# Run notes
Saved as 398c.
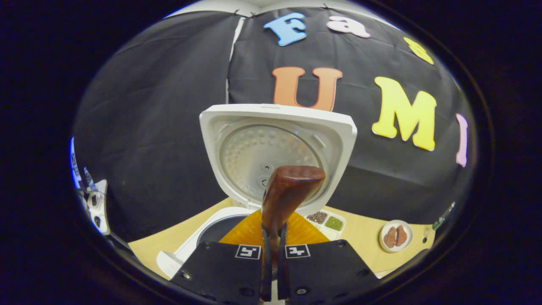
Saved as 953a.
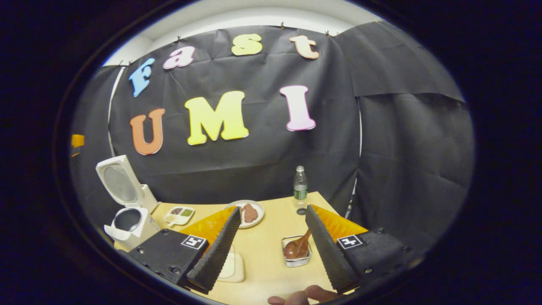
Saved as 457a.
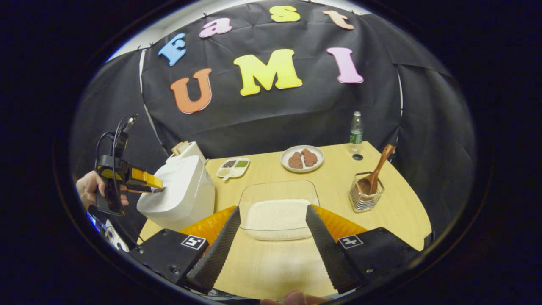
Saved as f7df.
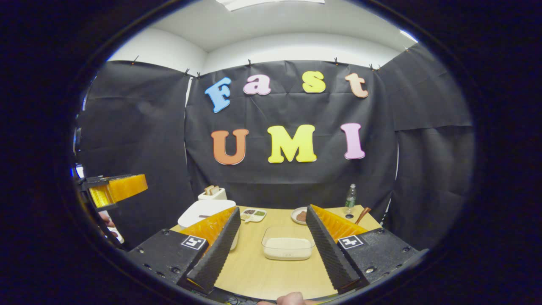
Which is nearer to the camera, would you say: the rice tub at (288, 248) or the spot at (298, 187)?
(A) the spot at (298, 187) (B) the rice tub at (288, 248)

B

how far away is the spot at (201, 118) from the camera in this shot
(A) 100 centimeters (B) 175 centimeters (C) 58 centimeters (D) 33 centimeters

A

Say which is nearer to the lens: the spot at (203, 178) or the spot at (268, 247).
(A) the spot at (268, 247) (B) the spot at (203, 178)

A

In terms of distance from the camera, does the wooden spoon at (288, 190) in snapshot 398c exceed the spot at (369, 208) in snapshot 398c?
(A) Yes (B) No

B

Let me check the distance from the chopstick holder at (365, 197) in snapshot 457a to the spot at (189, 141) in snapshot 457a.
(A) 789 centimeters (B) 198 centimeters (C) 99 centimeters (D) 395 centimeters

C

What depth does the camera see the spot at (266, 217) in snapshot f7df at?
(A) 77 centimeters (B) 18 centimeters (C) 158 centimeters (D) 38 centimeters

A

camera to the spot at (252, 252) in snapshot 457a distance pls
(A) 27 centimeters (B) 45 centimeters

A

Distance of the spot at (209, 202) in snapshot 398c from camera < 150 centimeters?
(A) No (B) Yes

B

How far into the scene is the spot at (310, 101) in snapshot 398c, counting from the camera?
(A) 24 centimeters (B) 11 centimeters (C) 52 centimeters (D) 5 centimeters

C

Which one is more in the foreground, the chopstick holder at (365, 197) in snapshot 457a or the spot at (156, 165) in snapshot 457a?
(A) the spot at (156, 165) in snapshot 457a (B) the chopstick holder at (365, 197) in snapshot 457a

B

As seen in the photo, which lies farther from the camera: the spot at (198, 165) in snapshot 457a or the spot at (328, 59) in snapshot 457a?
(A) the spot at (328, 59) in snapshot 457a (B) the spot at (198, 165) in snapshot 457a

A

